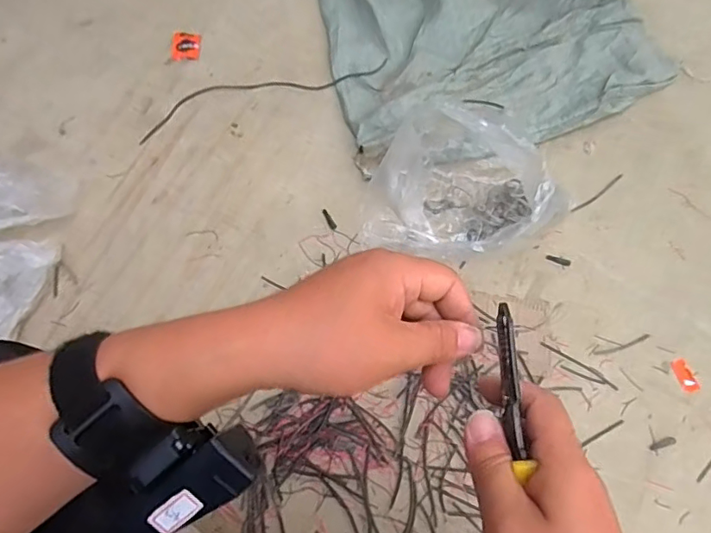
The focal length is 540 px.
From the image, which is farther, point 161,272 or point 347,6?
point 347,6

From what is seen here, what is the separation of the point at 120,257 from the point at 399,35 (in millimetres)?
642

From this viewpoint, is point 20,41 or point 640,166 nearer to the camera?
point 640,166

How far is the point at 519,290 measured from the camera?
2.738 ft

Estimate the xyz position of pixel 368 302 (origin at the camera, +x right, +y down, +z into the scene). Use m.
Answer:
(0.007, 0.017, 0.251)

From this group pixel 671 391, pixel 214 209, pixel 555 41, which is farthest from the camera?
pixel 555 41

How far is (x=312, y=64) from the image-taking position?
3.313 ft

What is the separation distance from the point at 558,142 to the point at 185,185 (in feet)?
2.140

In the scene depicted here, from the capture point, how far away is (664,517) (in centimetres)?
70.7

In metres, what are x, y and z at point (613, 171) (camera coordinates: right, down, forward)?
(0.451, -0.167, 0.913)

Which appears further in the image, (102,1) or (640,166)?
(102,1)

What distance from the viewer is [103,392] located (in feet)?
0.784

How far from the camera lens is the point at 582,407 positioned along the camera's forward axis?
0.757m

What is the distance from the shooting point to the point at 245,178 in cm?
91.2

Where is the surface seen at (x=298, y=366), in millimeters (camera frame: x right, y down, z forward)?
(-25, 46, 246)

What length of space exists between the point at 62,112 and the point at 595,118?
94.3 cm

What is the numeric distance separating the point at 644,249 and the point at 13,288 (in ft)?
3.161

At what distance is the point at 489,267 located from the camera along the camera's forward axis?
2.787 feet

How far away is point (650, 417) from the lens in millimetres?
756

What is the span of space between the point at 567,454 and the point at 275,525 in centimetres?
55.9

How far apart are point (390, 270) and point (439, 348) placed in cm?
4.8

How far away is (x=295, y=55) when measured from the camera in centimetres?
101.8

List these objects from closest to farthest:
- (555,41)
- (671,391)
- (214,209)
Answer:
(671,391), (214,209), (555,41)
